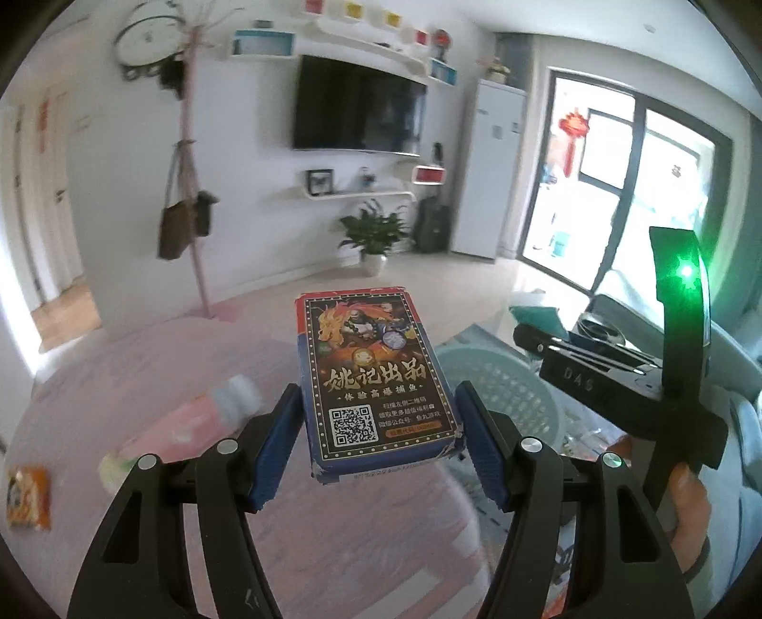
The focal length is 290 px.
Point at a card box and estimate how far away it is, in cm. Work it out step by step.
Location: (376, 381)
Opposite edges: (301, 390), (442, 373)
Span in pixels = √((442 - 301)² + (390 - 373)²) = 142 px
Actual span ≈ 5.5 cm
Distance from the camera = focal length · actual span / span in pixels = 290 · 5.5 / 142 = 11.2 cm
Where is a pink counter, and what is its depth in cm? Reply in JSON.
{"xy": [143, 362], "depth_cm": 27.0}
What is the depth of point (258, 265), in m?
1.737
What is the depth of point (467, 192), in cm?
234.5
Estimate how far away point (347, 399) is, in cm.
10.3
